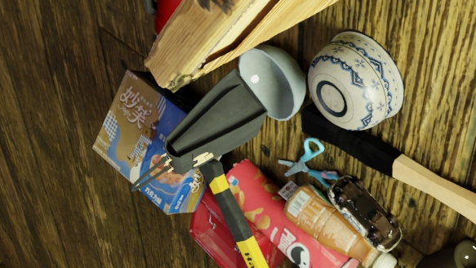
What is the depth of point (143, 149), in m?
1.181
